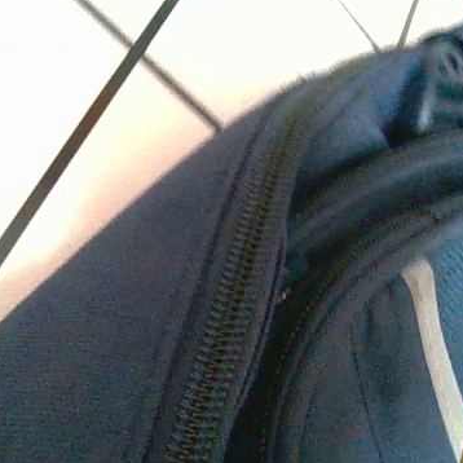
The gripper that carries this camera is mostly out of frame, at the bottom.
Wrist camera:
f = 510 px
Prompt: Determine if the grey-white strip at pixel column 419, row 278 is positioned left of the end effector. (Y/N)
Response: N

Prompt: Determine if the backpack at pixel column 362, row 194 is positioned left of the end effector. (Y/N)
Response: N

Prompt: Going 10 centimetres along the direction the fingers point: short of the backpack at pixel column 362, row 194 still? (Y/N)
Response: N

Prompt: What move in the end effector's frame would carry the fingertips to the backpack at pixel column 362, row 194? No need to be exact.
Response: right: 4 centimetres, up: 3 centimetres, forward: 6 centimetres

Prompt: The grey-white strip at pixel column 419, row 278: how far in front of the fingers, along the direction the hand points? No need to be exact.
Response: approx. 5 centimetres

